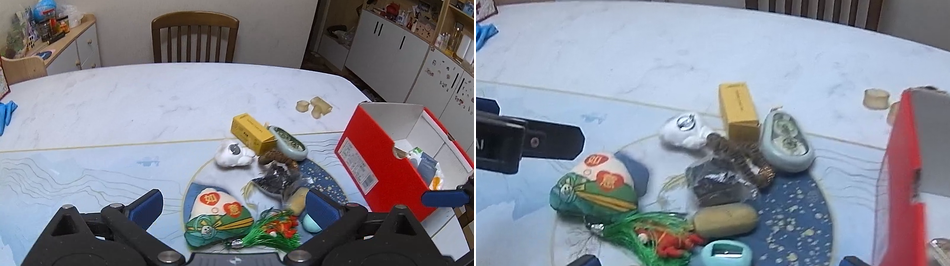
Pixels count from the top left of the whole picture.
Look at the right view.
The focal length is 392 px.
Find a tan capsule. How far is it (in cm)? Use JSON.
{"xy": [725, 221], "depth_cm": 31.4}
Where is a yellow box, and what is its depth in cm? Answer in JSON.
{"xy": [738, 111], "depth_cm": 39.4}
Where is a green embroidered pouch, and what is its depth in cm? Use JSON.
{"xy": [597, 190], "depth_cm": 31.8}
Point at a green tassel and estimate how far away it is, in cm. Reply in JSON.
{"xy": [657, 242], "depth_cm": 30.4}
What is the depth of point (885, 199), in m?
0.296
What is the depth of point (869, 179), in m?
0.364
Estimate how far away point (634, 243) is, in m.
0.305
